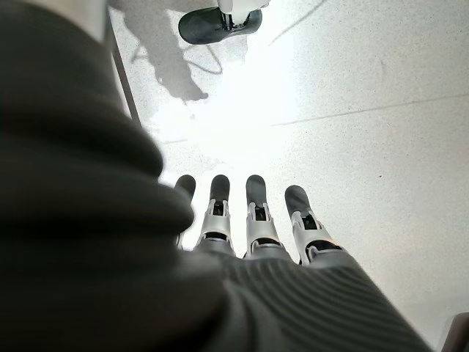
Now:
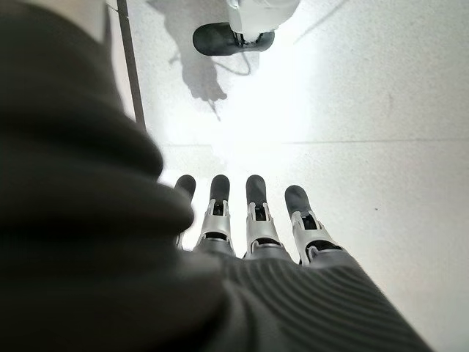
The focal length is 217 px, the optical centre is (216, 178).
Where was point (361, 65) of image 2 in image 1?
[351, 35]
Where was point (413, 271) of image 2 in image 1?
[421, 231]
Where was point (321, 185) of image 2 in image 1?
[324, 161]
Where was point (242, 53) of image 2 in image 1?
[230, 39]
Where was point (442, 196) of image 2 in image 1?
[442, 155]
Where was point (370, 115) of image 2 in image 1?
[365, 84]
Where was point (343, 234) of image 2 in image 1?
[350, 205]
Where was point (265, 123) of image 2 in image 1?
[262, 106]
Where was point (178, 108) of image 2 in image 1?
[172, 103]
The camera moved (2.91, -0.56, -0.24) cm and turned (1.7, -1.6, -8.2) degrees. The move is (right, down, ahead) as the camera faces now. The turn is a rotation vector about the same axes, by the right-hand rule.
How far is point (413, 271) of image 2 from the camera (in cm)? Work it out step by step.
Match in image 1: (421, 231)
Lens distortion: small
Corrected for the turn = (421, 231) rotated by (-1.7, 1.6, 8.2) degrees = (424, 270)
Shift in x = 424 − 413 = 11 px
Pixels from centre = 424 − 216 = 208 px
Depth = (focal length × move right − pixels from centre × move ahead) / shift = (217 × 2.91 − 208 × (-0.24)) / 11 = (631.47 − (-49.92)) / 11 = 681.39 / 11 = 61.9 cm
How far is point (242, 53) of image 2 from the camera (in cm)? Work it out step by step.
Match in image 1: (230, 39)
Lens distortion: small
Corrected for the turn = (230, 39) rotated by (-1.7, 1.6, 8.2) degrees = (255, 51)
Shift in x = 255 − 242 = 13 px
Pixels from centre = 255 − 216 = 39 px
Depth = (focal length × move right − pixels from centre × move ahead) / shift = (217 × 2.91 − 39 × (-0.24)) / 13 = (631.47 − (-9.36)) / 13 = 640.83 / 13 = 49.3 cm
